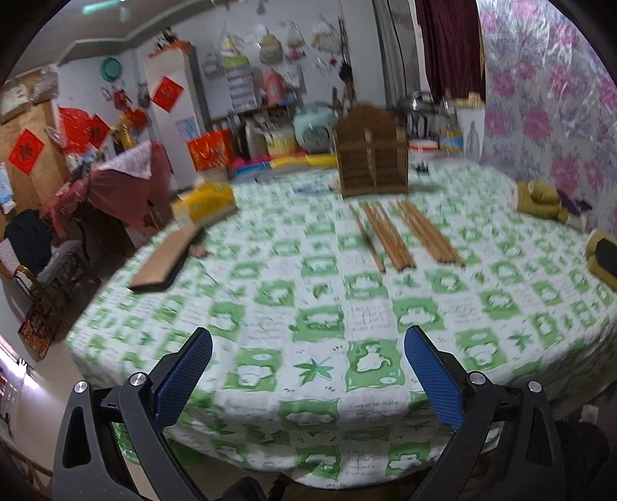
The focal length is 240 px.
3D dist the spot at pixel (489, 321) to the spot at pixel (299, 353) - 7 in
depth of the spot at pixel (395, 193) - 18 in
distance the spot at pixel (501, 268) to the spot at pixel (247, 410) - 12 in
distance the spot at pixel (395, 193) to the spot at pixel (373, 73) - 87 in
depth to the spot at pixel (489, 321) - 7 in
distance camera to the spot at pixel (501, 268) - 9 in
